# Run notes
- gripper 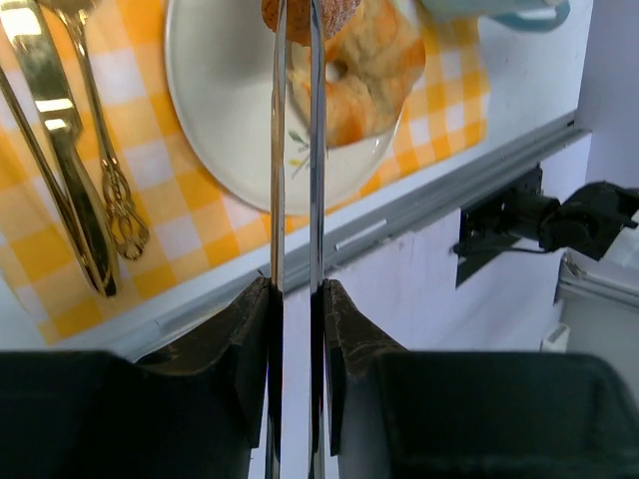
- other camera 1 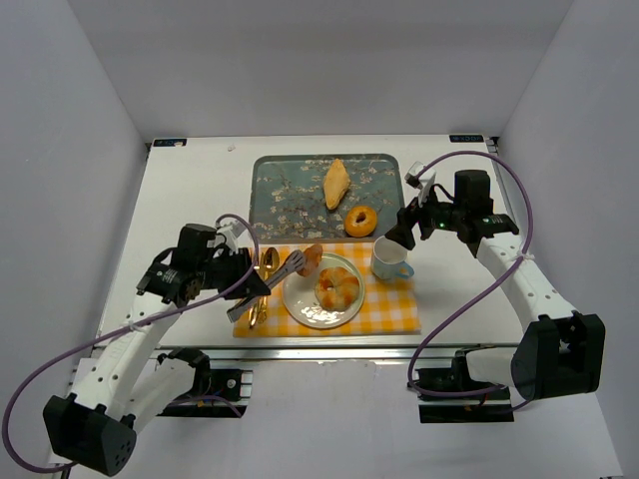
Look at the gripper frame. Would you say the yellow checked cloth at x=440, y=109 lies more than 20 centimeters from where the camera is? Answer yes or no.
Yes
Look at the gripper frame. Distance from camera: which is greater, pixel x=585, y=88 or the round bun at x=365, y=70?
Pixel x=585, y=88
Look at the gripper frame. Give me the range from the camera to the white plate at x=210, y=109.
Approximately 25.5 centimeters
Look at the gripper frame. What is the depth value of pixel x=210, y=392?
Approximately 6.6 centimeters
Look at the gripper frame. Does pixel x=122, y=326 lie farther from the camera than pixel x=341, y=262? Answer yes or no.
No
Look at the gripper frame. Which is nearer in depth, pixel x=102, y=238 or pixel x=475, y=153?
Pixel x=102, y=238
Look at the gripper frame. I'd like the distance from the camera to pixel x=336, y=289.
Approximately 12.8 centimeters
